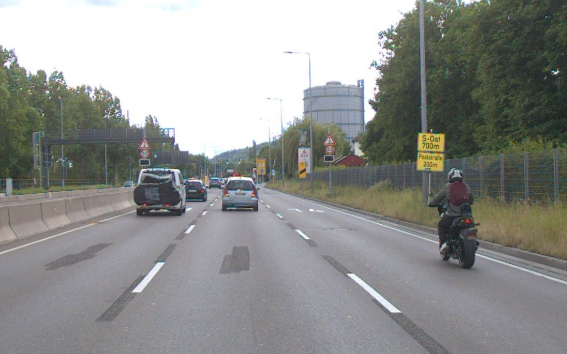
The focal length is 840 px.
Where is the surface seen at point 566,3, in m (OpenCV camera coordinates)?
(12.44, -7.27, 36.95)

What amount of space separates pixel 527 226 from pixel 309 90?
50119 millimetres

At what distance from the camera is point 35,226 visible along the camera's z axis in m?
22.0

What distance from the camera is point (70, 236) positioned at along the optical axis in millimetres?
21622

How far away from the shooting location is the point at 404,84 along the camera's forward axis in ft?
206

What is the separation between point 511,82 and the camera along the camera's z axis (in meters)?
40.3

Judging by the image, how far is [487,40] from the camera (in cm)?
4314

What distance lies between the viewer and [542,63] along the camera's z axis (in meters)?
38.4

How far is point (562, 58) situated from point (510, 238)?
18.8 m

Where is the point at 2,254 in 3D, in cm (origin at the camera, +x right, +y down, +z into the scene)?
(-561, 147, 1653)

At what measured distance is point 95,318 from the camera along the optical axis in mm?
9081

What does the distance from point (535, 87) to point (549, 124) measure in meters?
3.09

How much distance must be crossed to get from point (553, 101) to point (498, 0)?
785 centimetres

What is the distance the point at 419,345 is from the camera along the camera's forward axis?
7.73 m

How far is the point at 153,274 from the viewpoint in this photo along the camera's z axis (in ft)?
43.6

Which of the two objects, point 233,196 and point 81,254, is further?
point 233,196

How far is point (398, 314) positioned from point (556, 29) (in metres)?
28.6

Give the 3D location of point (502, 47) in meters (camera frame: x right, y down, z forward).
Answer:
(10.38, -5.84, 39.89)

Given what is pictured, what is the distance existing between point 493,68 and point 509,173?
12.6m

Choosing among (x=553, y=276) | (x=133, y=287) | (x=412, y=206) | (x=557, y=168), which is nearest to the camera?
(x=133, y=287)

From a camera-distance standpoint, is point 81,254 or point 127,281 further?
point 81,254

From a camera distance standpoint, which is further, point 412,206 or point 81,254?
point 412,206

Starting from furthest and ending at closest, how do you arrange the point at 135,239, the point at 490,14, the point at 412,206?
the point at 490,14
the point at 412,206
the point at 135,239
